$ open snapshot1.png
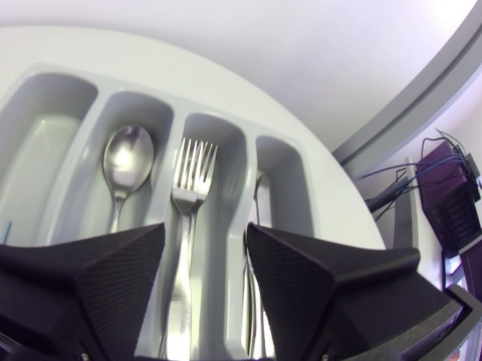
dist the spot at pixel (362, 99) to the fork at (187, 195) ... 600mm
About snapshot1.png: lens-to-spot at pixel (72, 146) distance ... 115mm
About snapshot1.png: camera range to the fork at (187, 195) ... 196mm
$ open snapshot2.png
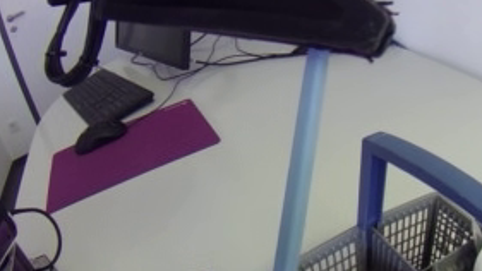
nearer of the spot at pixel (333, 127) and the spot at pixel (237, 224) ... The spot at pixel (237, 224)
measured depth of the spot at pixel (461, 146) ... 549mm
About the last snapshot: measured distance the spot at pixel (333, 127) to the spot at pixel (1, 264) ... 563mm
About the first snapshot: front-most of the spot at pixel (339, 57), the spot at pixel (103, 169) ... The spot at pixel (103, 169)
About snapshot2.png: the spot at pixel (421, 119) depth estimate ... 643mm
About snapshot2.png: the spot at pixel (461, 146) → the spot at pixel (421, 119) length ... 109mm
